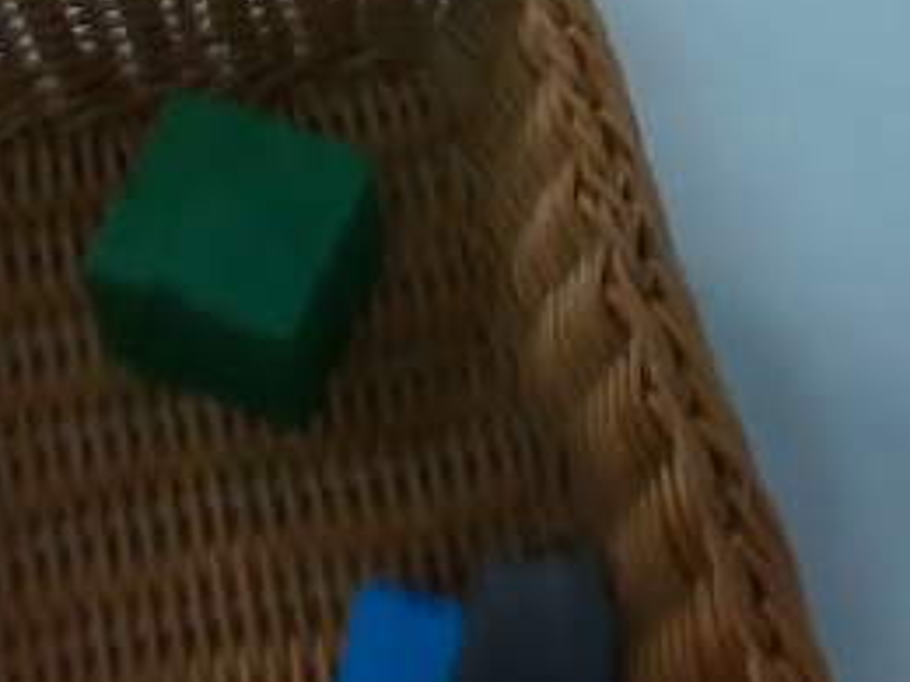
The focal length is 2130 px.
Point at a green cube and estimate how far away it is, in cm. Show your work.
Location: (239, 250)
Endpoints: (183, 387), (287, 127)
Size in pixels = √((287 - 183)² + (387 - 127)²) = 280 px
Real size ≈ 6.5 cm
Depth = focal length × real size / size in pixels = 2130 × 6.5 / 280 = 49.4 cm
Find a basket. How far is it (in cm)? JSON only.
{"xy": [50, 585], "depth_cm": 46.8}
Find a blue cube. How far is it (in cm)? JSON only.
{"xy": [400, 638], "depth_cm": 40.7}
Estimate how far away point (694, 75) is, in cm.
54.3
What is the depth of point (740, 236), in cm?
52.0
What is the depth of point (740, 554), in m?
0.414
